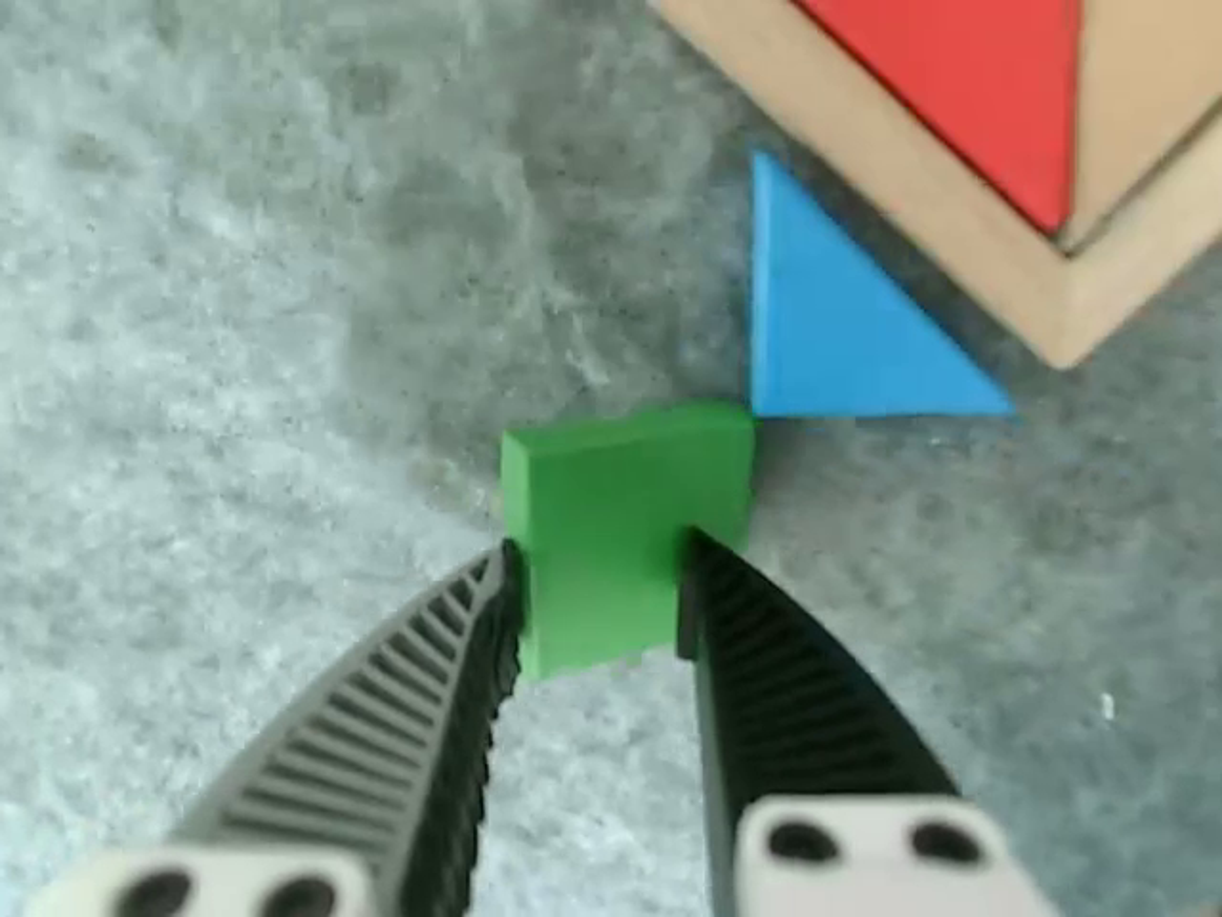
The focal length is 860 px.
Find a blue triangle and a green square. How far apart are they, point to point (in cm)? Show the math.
Blue triangle: at (842, 342), depth ≈ 11.9 cm
Green square: at (604, 495), depth ≈ 12.2 cm
Gap in the image plane ≈ 3.9 cm
Depth gap = 12.2 - 11.9 = 0.3 cm
Distance = √(gap in the image plane² + depth gap²) = √(3.9² + 0.3²) = 3.9 cm
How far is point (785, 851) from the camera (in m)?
0.075
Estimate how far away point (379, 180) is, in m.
0.118
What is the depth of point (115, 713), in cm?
15.4
